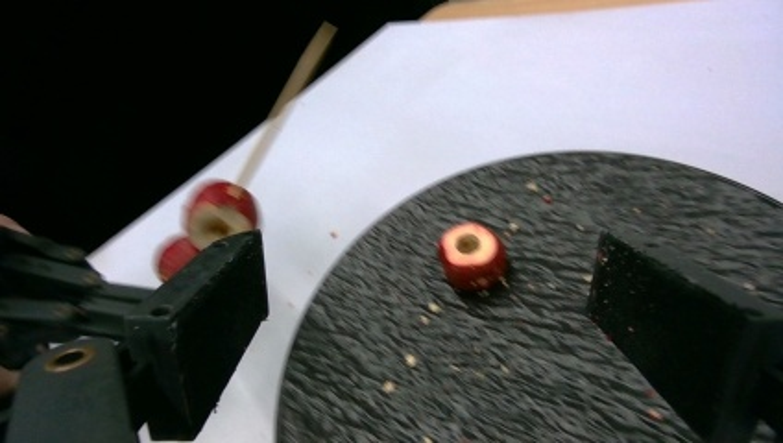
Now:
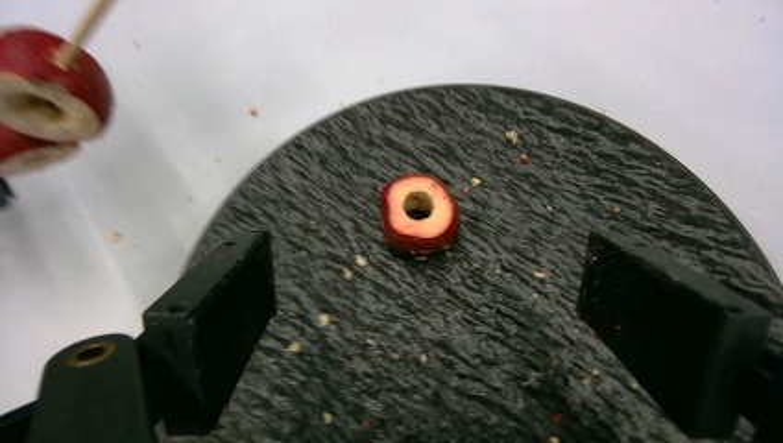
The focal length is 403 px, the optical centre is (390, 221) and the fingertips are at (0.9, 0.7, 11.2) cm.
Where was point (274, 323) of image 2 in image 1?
[368, 372]
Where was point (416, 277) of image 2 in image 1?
[482, 310]
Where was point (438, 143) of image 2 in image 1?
[476, 208]
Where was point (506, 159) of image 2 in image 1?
[534, 204]
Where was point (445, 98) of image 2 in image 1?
[474, 177]
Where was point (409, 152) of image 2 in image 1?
[454, 221]
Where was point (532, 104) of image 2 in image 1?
[540, 161]
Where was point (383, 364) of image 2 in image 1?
[468, 391]
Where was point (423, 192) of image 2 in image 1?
[469, 234]
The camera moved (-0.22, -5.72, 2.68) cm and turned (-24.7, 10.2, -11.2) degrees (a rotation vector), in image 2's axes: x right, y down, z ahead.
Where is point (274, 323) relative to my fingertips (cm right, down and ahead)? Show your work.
Match in image 1: (368, 372)
Lens distortion: small
Without the rotation = (368, 372) rotated by (24.7, -10.2, 11.2) degrees = (286, 180)
Parallax in y = 180 - 323 = -143 px
Pixels from centre = 180 - 221 = -41 px
Depth = (focal length × move down - pixels from centre × move ahead) / parallax = (403 × (-5.72) - (-41) × 2.68) / (-143) = (-2305.16 - (-109.88)) / (-143) = -2195.28 / (-143) = 15.4 cm
Right of the camera = (x - centre x) × depth / focal length = (274 - 390) × 15.4 / 403 = -4.4 cm
Down from the camera = (y - centre y) × depth / focal length = (323 - 221) × 15.4 / 403 = 3.9 cm
Offset = (right, down, depth) - fingertips = (-4.4, 3.9, 15.4) - (0.9, 0.7, 11.2) = (-5.3, 3.2, 4.2) cm
Between the fingers? no
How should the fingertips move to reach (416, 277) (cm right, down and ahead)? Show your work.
Match in image 1: (482, 310)
Lens distortion: small
Without the rotation = (482, 310) rotated by (24.7, -10.2, 11.2) degrees = (406, 143)
Parallax in y = 143 - 277 = -134 px
Pixels from centre = 143 - 221 = -78 px
Depth = (focal length × move down - pixels from centre × move ahead) / parallax = (403 × (-5.72) - (-78) × 2.68) / (-134) = (-2305.16 - (-209.04)) / (-134) = -2096.12 / (-134) = 15.6 cm
Right of the camera = (x - centre x) × depth / focal length = (416 - 390) × 15.6 / 403 = 1.0 cm
Down from the camera = (y - centre y) × depth / focal length = (277 - 221) × 15.6 / 403 = 2.2 cm
Offset = (right, down, depth) - fingertips = (1.0, 2.2, 15.6) - (0.9, 0.7, 11.2) = (0.1, 1.5, 4.4) cm
Between the fingers? no
